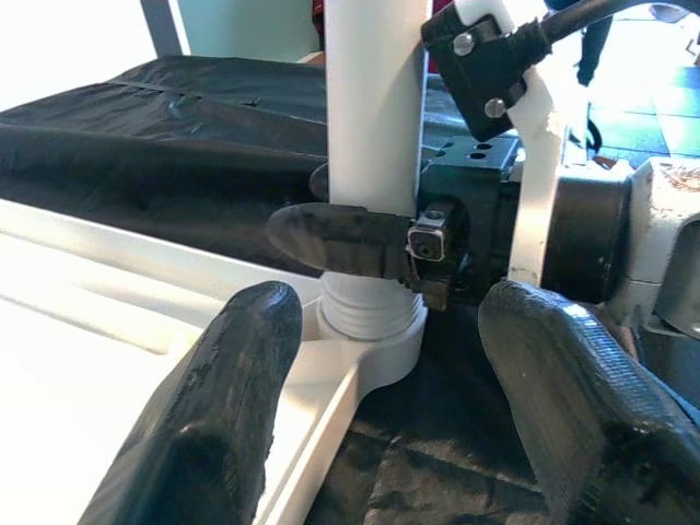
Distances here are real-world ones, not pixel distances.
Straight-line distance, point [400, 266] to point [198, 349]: 9.7 cm.
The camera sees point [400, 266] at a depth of 15.9 cm.
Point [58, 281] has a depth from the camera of 25.9 cm.
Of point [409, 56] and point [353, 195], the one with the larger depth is point [353, 195].
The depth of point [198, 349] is 7.2 cm.
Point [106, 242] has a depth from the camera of 26.9 cm.
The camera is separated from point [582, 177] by 14.5 cm.
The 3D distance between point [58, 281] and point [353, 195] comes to 20.1 cm.
